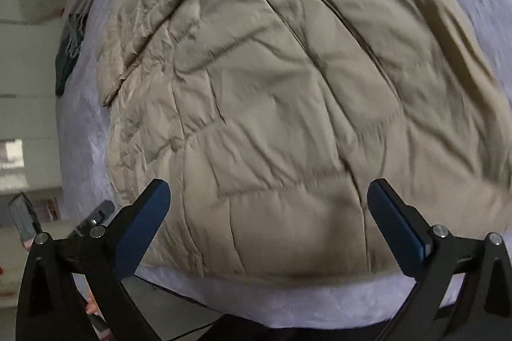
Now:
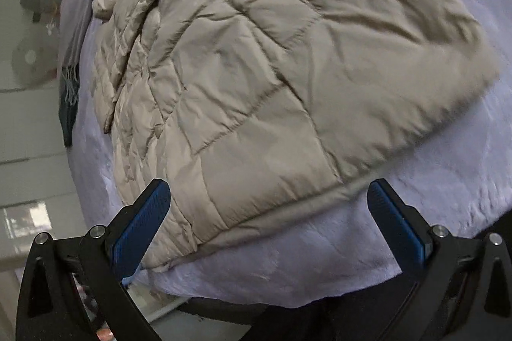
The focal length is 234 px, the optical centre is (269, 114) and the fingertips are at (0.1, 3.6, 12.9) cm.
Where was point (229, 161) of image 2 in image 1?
[264, 220]
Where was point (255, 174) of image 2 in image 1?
[291, 243]
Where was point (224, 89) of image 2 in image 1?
[275, 147]
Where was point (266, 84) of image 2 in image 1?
[327, 164]
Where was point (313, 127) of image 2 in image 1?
[364, 224]
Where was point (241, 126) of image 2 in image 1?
[286, 191]
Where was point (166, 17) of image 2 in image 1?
[209, 17]
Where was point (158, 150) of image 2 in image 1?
[173, 166]
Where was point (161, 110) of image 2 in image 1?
[184, 124]
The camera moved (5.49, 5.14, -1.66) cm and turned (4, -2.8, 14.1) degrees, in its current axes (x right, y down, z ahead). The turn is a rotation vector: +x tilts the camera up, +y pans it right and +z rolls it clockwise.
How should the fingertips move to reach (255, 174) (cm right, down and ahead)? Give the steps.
Same point in image 1: (291, 243)
Lens distortion: too large to triangulate
Depth ≈ 15.0 cm
Right of the camera ≈ -0.9 cm
Down from the camera ≈ 4.0 cm
Offset = (right, down, depth) - fingertips = (-0.9, 4.0, 15.0) - (0.1, 3.6, 12.9) = (-1.0, 0.4, 2.1) cm
Between the fingers? no
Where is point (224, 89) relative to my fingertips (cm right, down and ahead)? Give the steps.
Same point in image 1: (275, 147)
Lens distortion: small
With the camera's turn undone = (275, 147) rotated by (-4, 2.8, -14.1) degrees = (297, 160)
Parallax in x = 297 - 224 = 73 px
Pixels from centre = 297 - 269 = 28 px
Depth = (focal length · move right - pixels from centre · move ahead) / parallax = (234 · 5.49 - 28 · (-1.66)) / 73 = (1284.66 - (-46.48)) / 73 = 1331.14 / 73 = 18.2 cm
Right of the camera = (x - centre x) · depth / focal length = (224 - 269) · 18.2 / 234 = -3.5 cm
Down from the camera = (y - centre y) · depth / focal length = (89 - 114) · 18.2 / 234 = -1.9 cm
Offset = (right, down, depth) - fingertips = (-3.5, -1.9, 18.2) - (0.1, 3.6, 12.9) = (-3.6, -5.5, 5.3) cm
Between the fingers? no
